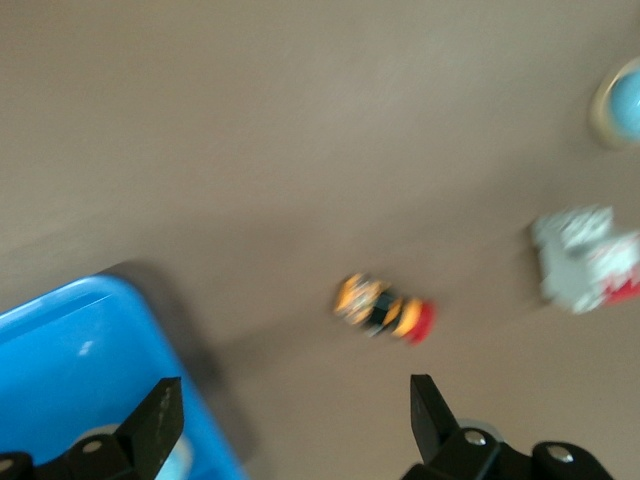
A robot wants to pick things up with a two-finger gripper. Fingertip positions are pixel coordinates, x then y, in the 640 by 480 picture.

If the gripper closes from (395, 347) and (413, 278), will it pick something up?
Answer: Yes

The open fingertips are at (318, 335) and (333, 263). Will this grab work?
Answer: No

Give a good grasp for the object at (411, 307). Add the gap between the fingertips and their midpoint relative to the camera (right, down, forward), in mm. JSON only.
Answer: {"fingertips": [[366, 334], [394, 274]], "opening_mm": 59, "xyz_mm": [51, 56, 342]}

